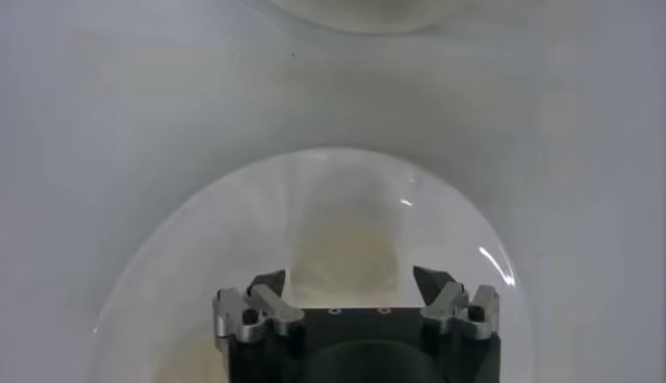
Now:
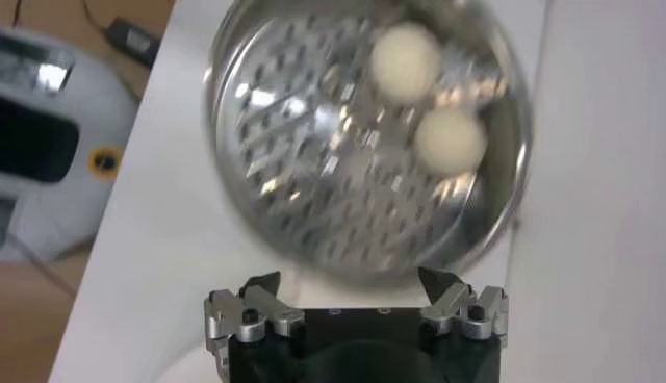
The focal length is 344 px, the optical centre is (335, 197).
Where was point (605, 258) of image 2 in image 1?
out of view
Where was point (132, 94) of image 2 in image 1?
out of view
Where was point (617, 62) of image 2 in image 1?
out of view
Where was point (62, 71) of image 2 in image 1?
out of view
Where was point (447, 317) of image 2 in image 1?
on the gripper
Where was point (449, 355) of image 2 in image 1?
on the gripper
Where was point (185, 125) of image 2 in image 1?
out of view
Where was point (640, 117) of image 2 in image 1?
out of view
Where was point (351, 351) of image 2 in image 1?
on the gripper
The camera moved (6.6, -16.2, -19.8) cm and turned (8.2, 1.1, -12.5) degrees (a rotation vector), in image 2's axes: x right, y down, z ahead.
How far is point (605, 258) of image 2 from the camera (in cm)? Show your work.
Same point in image 1: out of view, so can't triangulate
Depth by eye ≈ 58.8 cm
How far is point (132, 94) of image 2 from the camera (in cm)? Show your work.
Same point in image 1: out of view, so can't triangulate
Depth by eye ≈ 95.5 cm
